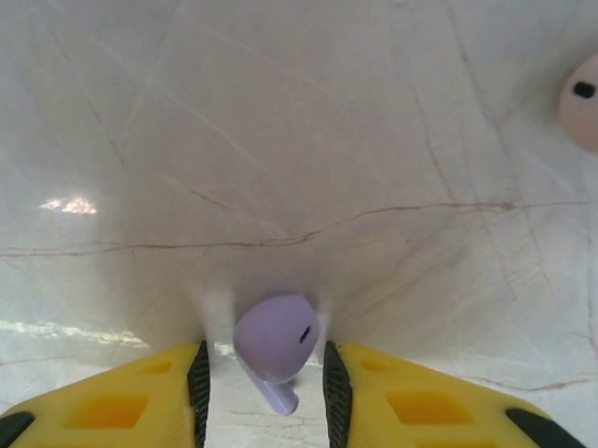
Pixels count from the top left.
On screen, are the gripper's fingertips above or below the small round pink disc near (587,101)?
below
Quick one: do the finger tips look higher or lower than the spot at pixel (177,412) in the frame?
higher
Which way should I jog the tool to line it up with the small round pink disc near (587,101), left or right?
right
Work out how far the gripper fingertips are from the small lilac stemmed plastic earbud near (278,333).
approximately 16 mm
